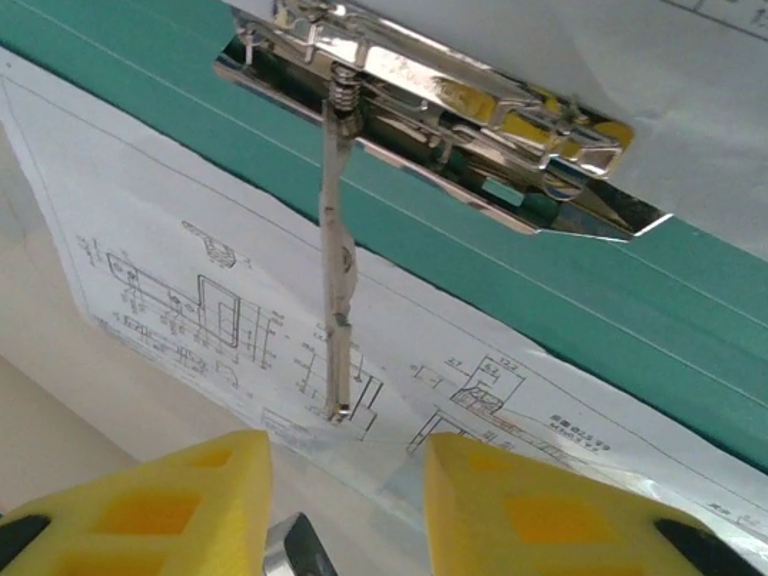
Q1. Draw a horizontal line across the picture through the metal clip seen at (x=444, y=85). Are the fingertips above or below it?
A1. In the picture, the fingertips are below the metal clip seen at (x=444, y=85).

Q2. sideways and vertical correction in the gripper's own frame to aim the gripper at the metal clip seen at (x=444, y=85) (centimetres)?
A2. It's 1.8 cm to the right and 5.3 cm up.

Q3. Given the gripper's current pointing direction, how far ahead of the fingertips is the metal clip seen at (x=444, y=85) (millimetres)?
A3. Still 43 mm.

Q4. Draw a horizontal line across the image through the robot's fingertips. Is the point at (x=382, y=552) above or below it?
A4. The point at (x=382, y=552) appears below the robot's fingertips in the image.

